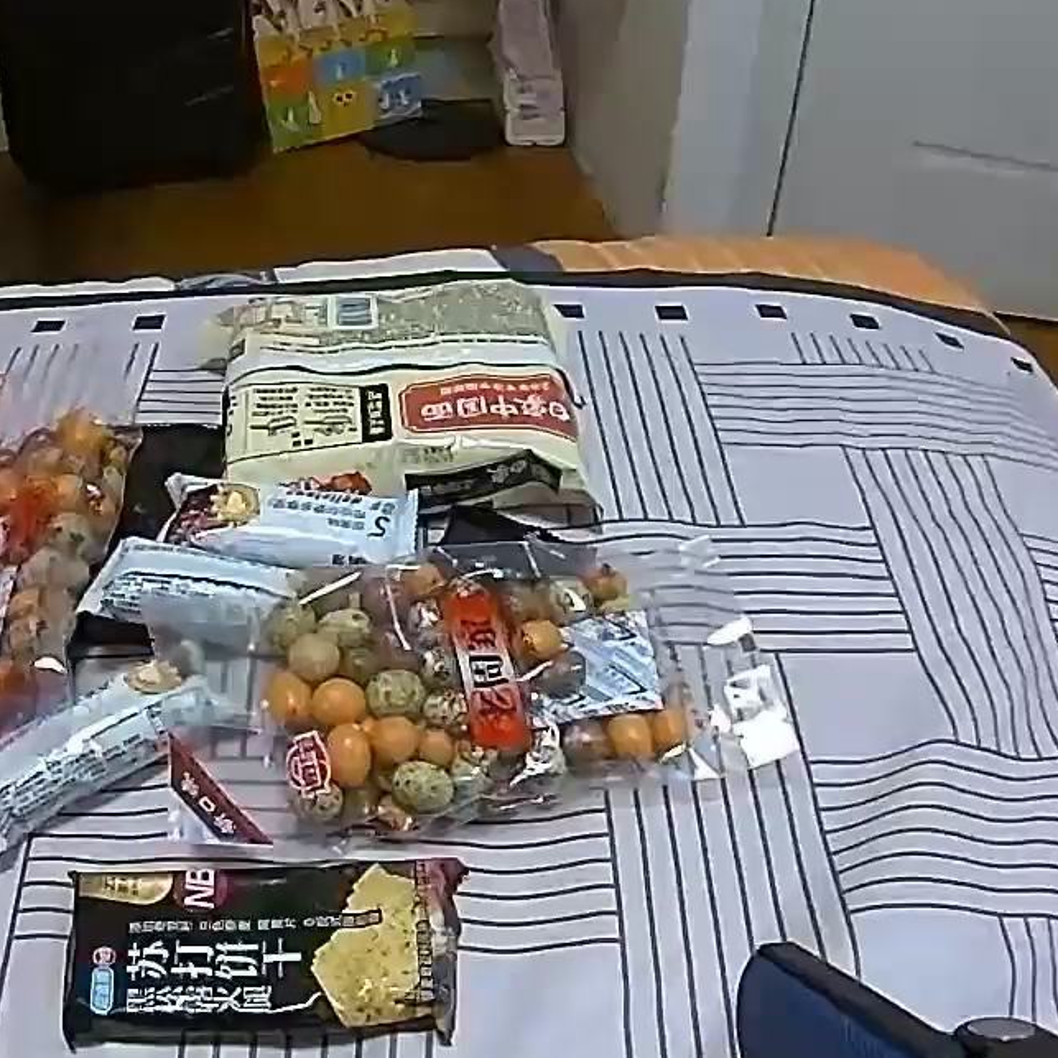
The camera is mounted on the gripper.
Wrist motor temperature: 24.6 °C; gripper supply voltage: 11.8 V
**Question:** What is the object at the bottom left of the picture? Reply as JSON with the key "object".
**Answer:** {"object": "black packet of crackers"}

**Question:** How long is the black cracker packet seen at (269, 958) in actual size (cm)? Roughly is fine.
**Answer:** 12 cm.

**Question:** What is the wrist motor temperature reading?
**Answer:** The wrist motor temperature is 24.6 °C.

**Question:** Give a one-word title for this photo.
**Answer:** Snacks

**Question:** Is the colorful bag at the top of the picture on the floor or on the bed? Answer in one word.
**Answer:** Floor

